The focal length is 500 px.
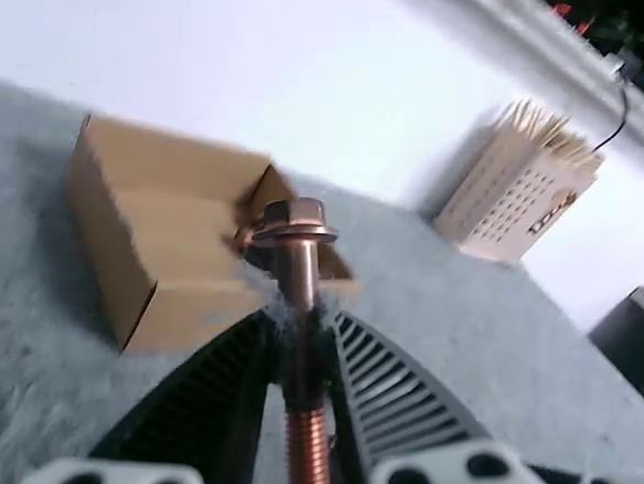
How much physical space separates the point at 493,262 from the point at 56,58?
56.2 centimetres

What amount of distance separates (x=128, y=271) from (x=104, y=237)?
39 mm

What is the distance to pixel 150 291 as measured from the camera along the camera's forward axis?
0.773 ft

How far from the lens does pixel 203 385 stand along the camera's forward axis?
102mm

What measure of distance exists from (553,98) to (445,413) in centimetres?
64.7

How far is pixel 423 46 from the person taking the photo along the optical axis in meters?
0.52

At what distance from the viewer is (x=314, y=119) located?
52.5 centimetres

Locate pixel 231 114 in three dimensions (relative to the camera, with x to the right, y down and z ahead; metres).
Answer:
(-0.088, -0.124, 0.485)

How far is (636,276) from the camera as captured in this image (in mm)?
1072

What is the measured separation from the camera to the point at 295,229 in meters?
0.13

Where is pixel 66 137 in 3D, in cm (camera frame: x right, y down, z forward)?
(-19.4, -7.9, 37.9)

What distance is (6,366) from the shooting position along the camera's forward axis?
0.722 feet

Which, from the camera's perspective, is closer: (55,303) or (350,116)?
(55,303)

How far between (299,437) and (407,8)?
1.505 ft

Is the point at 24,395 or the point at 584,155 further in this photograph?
the point at 584,155

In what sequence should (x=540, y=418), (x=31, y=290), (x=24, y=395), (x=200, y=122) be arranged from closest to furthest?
(x=24, y=395) < (x=31, y=290) < (x=540, y=418) < (x=200, y=122)

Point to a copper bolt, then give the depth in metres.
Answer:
(297, 275), 0.131 metres

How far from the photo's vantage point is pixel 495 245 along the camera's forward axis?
26.09 inches
